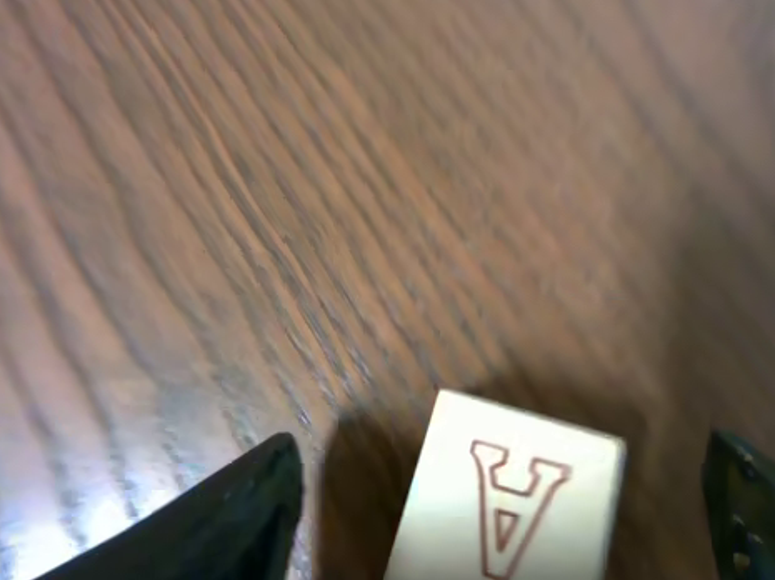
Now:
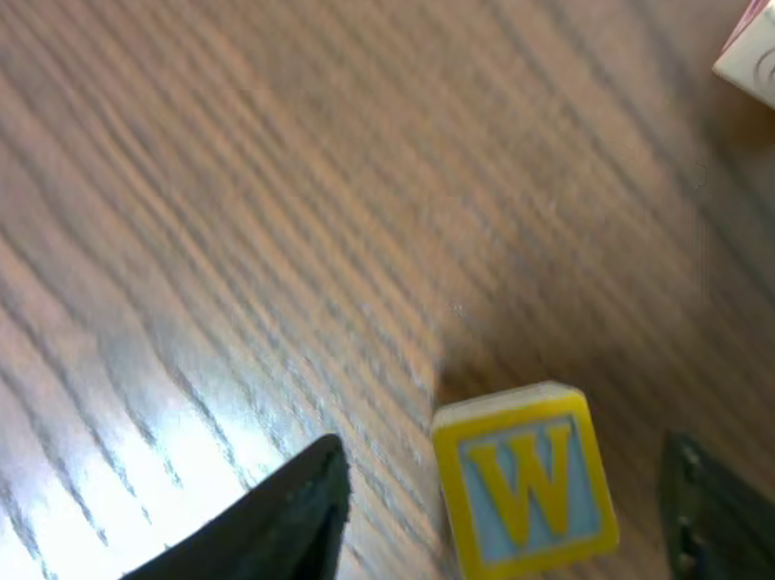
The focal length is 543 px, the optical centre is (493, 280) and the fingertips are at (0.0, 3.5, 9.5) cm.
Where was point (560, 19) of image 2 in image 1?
[691, 107]
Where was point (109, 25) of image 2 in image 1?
[226, 51]
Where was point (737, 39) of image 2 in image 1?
out of view
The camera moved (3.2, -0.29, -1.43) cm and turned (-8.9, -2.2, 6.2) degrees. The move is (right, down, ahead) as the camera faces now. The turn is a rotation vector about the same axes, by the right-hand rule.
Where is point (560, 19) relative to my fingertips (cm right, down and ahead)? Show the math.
In image 1: (691, 107)
Lens distortion: small
With the camera's turn undone = (691, 107) rotated by (8.9, 2.2, -6.2) degrees = (703, -19)
Shift in x = 703 - 560 = 143 px
Pixels from centre = 703 - 493 = 210 px
Depth = (focal length * move right - pixels from centre * move ahead) / shift = (543 * 3.2 - 210 * (-1.43)) / 143 = (1737.6 - (-300.3)) / 143 = 2037.9 / 143 = 14.3 cm
Right of the camera = (x - centre x) * depth / focal length = (560 - 493) * 14.3 / 543 = 1.8 cm
Down from the camera = (y - centre y) * depth / focal length = (19 - 280) * 14.3 / 543 = -6.9 cm
From the fingertips = (right, down, depth) - fingertips = (1.8, -6.9, 14.3) - (0.0, 3.5, 9.5) = (1.8, -10.4, 4.8) cm
Between the fingers? no
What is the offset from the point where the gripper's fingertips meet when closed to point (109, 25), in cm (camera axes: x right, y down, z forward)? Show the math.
In image 1: (226, 51)
Lens distortion: small
With the camera's turn undone = (226, 51) rotated by (8.9, 2.2, -6.2) degrees = (203, -18)
Shift in x = 203 - 109 = 94 px
Pixels from centre = 203 - 493 = -290 px
Depth = (focal length * move right - pixels from centre * move ahead) / shift = (543 * 3.2 - (-290) * (-1.43)) / 94 = (1737.6 - 414.7) / 94 = 1322.9 / 94 = 14.1 cm
Right of the camera ≈ -10.1 cm
Down from the camera ≈ -6.7 cm
From the fingertips = (right, down, depth) - fingertips = (-10.1, -6.7, 14.1) - (0.0, 3.5, 9.5) = (-10.1, -10.2, 4.6) cm
Between the fingers? no
